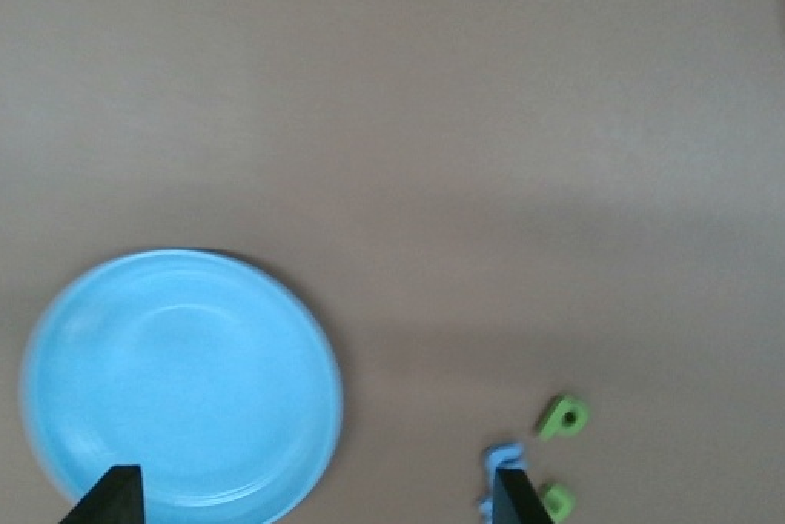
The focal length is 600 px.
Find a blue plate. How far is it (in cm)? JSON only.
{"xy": [177, 363], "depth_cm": 39.0}
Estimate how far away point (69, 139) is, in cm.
37.0
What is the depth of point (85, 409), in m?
0.39
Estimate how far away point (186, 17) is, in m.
0.36
